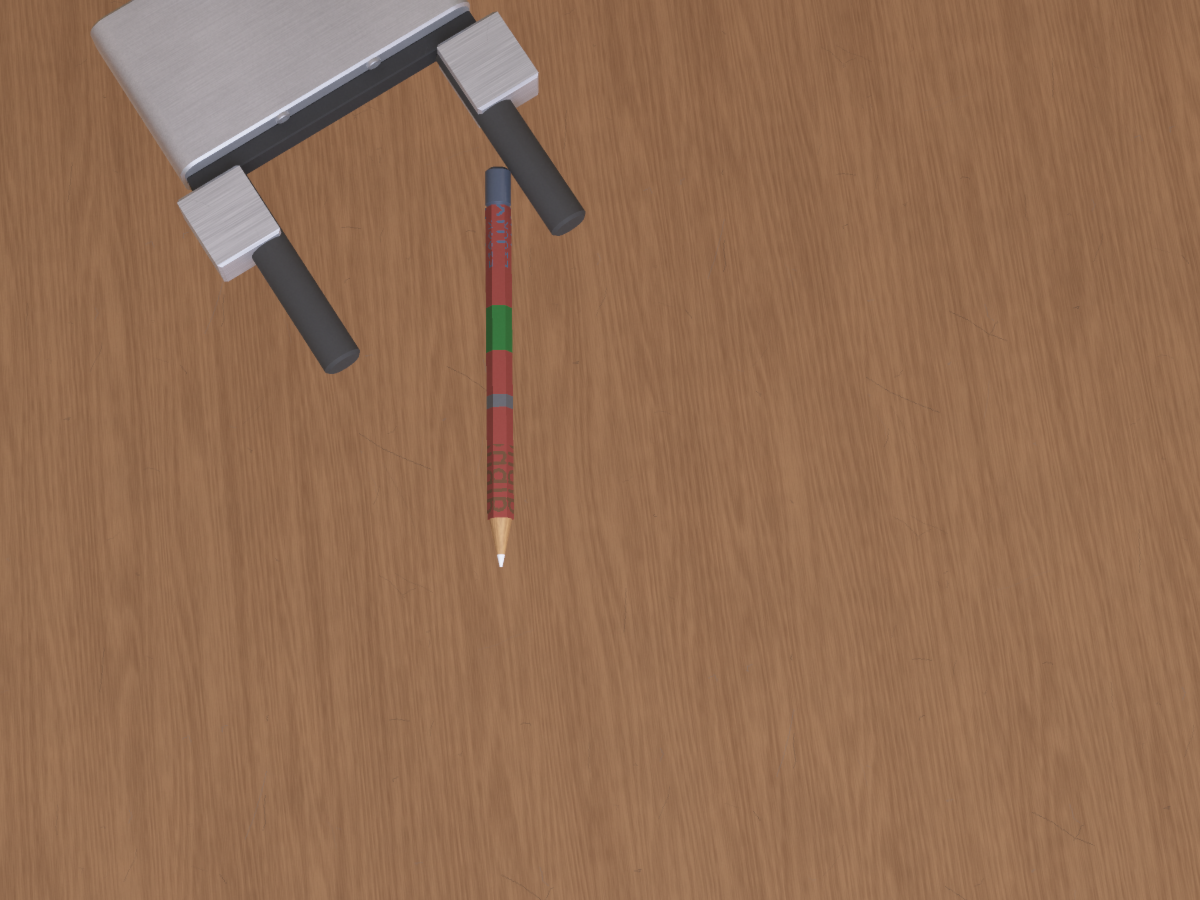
Q: In three-dimensional space, how far apart are the surface at [94, 551] and the pencil at pixel [499, 356]? In feet, please. A rough figure will do.
A: They're about 3 ft apart.
Q: The surface at [1159, 814] is further than the surface at [251, 197] by how much? In feet, please. A rough figure will do.
A: That's about 3 ft.
Q: What's the camera depth reading for the surface at [654, 733]? In feet, please. A rough figure will do.
A: Somewhere near 6 ft.
Q: What's the z-distance of the surface at [668, 38] from the camera? In feet, please. A rough figure will do.
A: That's 6 ft.
Q: Does the surface at [94, 551] appear closer to the camera than the pencil at pixel [499, 356] in this picture?
A: No.
Q: What distance separates the surface at [464, 18] from the camera? In feet, please. A rough figure will do.
A: Somewhere near 3 ft.
